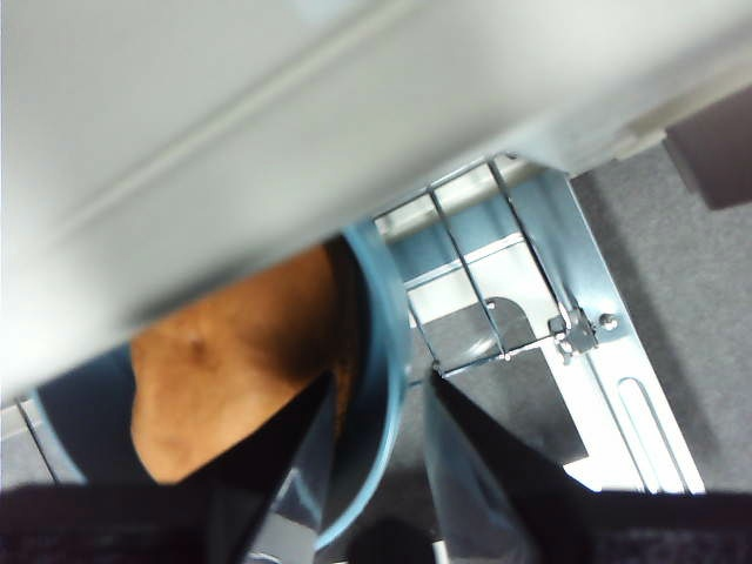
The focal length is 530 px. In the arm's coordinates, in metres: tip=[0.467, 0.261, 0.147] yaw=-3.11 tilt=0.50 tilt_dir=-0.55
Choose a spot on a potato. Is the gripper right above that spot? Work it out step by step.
Potato: at (235, 358)
Where the gripper would land: (384, 382)
Error right in the image ≈ -0.031 m
Error up in the image ≈ 0.007 m
Image right, in the arm's axes = (cos(yaw), sin(yaw)) = (cos(-3.11), sin(-3.11)) = (-1.000, -0.032)
Image up, in the arm's axes = (-sin(yaw), cos(yaw)) = (0.032, -1.000)
Move = error right · image right + error up · image up = -0.031 · (-1.000, -0.032) + 0.007 · (0.032, -1.000) = (0.031, -0.006) m
Goal = tip + move = (0.467, 0.261) + (0.031, -0.006) = (0.498, 0.255) m
Length of the move = √(0.031² + (-0.006)²) = 0.032 m
Lined up (within 0.02 m)? 0.032 ≥ 0.02, so no
